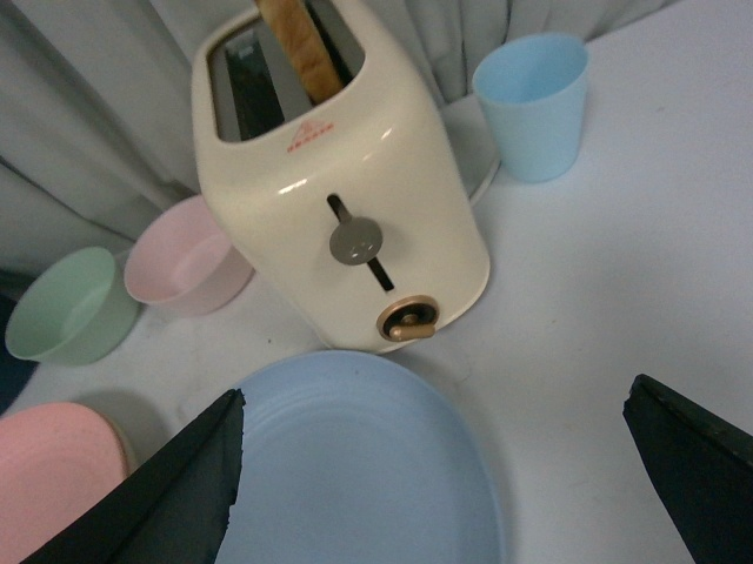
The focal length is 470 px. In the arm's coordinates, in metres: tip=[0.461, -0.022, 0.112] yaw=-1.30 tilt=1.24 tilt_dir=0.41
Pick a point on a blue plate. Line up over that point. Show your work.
Blue plate: pixel (352, 469)
Where the gripper would land: (523, 549)
Offset right in the image ~ -0.092 m
Offset up in the image ~ 0.046 m
Image right, in the arm's axes = (cos(yaw), sin(yaw)) = (cos(-1.30), sin(-1.30)) = (0.267, -0.964)
Image up, in the arm's axes = (-sin(yaw), cos(yaw)) = (0.964, 0.267)
Move = offset right * image right + offset up * image up = -0.092 * (0.267, -0.964) + 0.046 * (0.964, 0.267) = (0.020, 0.101) m
New position = tip + move = (0.461, -0.022) + (0.020, 0.101) = (0.481, 0.079) m
Distance to move = sqrt(0.020**2 + 0.101**2) = 0.103 m
Lined up before the move (within 0.02 m)? 0.103 >= 0.02, so no
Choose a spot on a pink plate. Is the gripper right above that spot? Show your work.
Pink plate: pixel (52, 469)
Where the gripper would land: (523, 549)
Offset right in the image ~ -0.344 m
Offset up in the image ~ 0.070 m
Image right, in the arm's axes = (cos(yaw), sin(yaw)) = (cos(-1.30), sin(-1.30)) = (0.267, -0.964)
Image up, in the arm's axes = (-sin(yaw), cos(yaw)) = (0.964, 0.267)
Move = offset right * image right + offset up * image up = -0.344 * (0.267, -0.964) + 0.070 * (0.964, 0.267) = (-0.024, 0.350) m
New position = tip + move = (0.461, -0.022) + (-0.024, 0.350) = (0.437, 0.328) m
Distance to move = sqrt((-0.024)**2 + 0.350**2) = 0.351 m
Lined up (within 0.02 m)? 0.351 >= 0.02, so no
